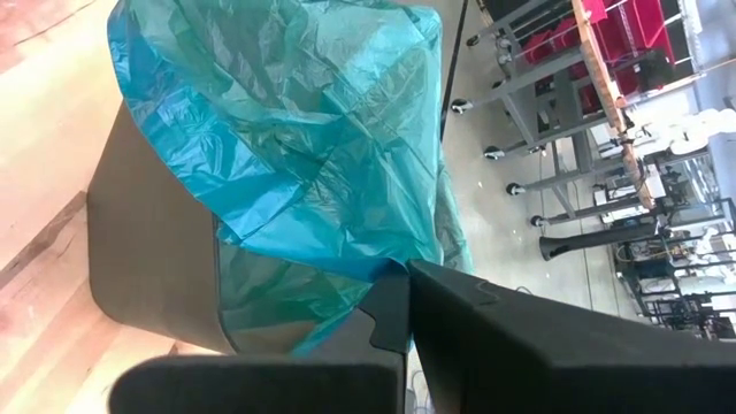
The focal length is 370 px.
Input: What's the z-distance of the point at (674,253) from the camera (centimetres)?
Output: 461 cm.
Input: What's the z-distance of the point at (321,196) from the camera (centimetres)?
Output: 12 cm.
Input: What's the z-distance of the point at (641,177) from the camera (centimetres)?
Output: 290 cm.
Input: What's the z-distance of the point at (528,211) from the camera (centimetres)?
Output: 373 cm.
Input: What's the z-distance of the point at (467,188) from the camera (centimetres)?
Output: 280 cm.
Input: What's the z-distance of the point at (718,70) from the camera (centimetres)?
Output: 389 cm.
